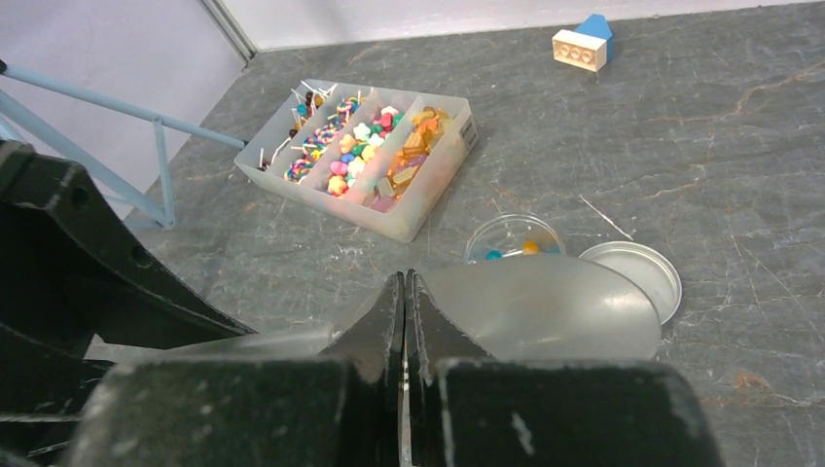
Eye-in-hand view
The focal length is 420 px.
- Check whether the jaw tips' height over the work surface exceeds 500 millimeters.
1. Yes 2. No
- 2.
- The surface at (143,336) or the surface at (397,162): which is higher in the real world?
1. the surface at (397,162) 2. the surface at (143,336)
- 2.
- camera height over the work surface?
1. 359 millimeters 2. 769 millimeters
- 1.
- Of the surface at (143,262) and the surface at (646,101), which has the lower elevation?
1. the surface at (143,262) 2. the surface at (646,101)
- 2.
